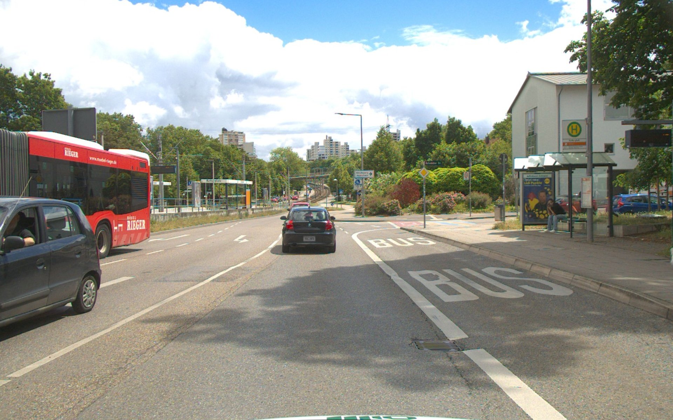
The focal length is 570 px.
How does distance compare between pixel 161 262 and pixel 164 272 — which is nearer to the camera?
pixel 164 272

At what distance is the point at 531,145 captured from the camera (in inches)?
2376

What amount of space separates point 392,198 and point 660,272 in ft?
118

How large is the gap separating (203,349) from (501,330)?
3.52 m

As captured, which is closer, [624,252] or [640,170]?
[624,252]

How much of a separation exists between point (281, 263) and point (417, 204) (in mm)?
33748

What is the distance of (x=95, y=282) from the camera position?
26.5 feet

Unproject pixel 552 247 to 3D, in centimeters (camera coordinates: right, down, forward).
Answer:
(582, 107, 1565)

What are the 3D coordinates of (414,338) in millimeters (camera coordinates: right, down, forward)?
(857, 1498, 6723)

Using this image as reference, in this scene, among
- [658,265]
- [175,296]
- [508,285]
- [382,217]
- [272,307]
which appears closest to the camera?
[272,307]

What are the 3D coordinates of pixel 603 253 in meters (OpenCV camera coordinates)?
(5.98, 1.02, 12.97)

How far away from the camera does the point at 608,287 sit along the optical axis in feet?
29.2

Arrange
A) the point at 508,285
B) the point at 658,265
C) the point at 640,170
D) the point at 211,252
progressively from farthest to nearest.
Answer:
the point at 640,170 > the point at 211,252 > the point at 658,265 > the point at 508,285

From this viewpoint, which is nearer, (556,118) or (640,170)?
(640,170)

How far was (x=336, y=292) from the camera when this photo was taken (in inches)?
390

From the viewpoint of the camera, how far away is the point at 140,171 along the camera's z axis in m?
17.6

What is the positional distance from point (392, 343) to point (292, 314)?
6.88 feet

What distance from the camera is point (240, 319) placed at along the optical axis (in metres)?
7.64

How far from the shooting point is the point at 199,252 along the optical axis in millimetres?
17133

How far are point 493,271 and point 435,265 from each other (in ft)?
6.28

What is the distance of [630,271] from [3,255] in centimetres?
978

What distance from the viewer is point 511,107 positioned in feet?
222

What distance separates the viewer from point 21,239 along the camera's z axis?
6489 mm
